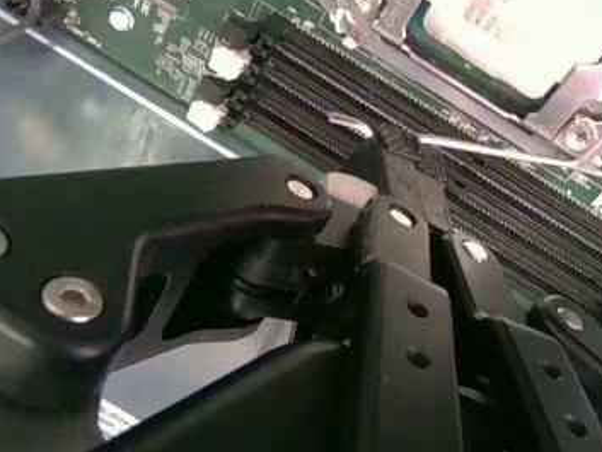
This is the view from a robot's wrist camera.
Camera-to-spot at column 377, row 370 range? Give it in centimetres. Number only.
7.7
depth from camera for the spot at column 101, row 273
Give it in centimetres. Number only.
7.6
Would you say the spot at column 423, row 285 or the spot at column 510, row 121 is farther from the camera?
spot at column 510, row 121
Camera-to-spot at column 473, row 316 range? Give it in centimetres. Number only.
10.4
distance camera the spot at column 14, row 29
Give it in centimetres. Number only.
20.6
